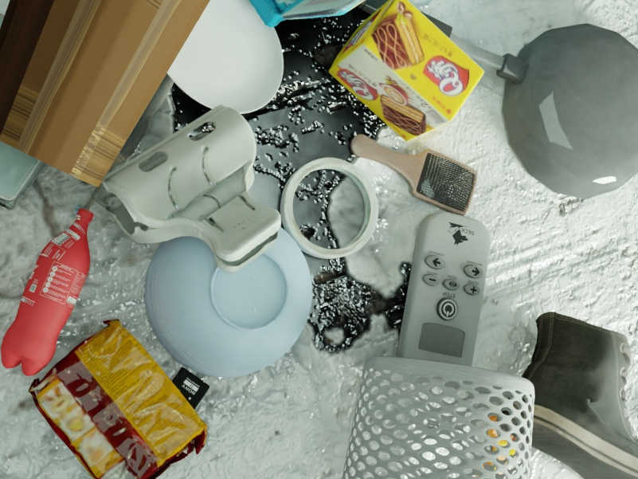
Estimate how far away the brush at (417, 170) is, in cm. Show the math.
Edges: (351, 141), (472, 194)
Physical size across the line of sight ≈ 12.7 cm
Size in the image = √((472 − 351)² + (194 − 141)²) = 132 px
Focal length ≈ 730 px
Distance from the camera = focal length × physical size ÷ size in the image = 730 × 12.7 ÷ 132 = 70.2 cm
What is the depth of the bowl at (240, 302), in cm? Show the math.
Edges: (145, 302), (311, 302)
Physical size across the line of sight ≈ 14.1 cm
Size in the image = 311 − 145 = 166 px
Distance from the camera = focal length × physical size ÷ size in the image = 730 × 14.1 ÷ 166 = 62.0 cm
